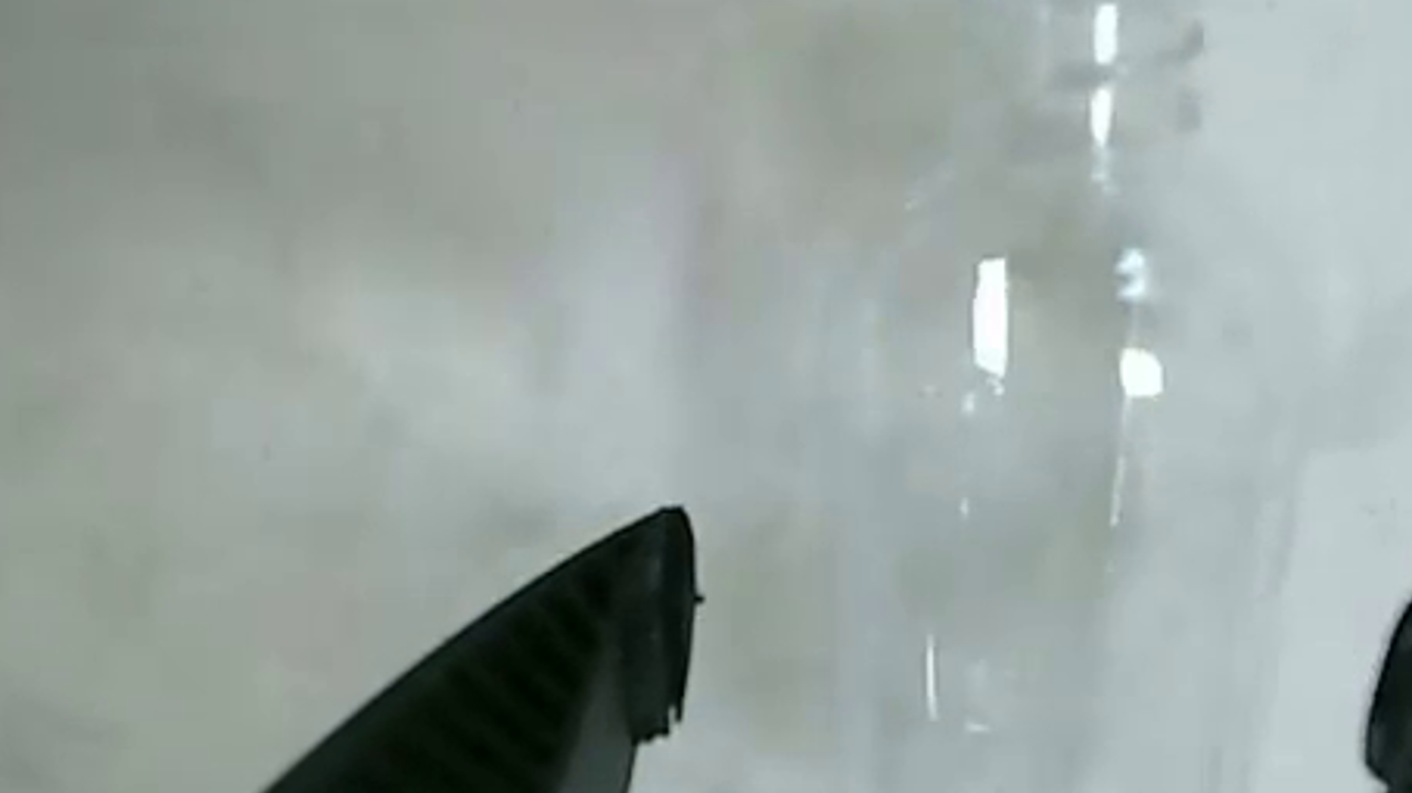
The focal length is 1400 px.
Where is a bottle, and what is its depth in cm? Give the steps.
Position in the image: (1062, 415)
Opposite edges: (838, 534), (1282, 534)
Apparent size = 1282 - 838 = 444 px
Actual size ~ 4.9 cm
Depth = focal length * actual size / apparent size = 1400 * 4.9 / 444 = 15.5 cm
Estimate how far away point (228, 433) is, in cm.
15.6
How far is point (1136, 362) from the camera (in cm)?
14.6
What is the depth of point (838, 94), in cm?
13.5
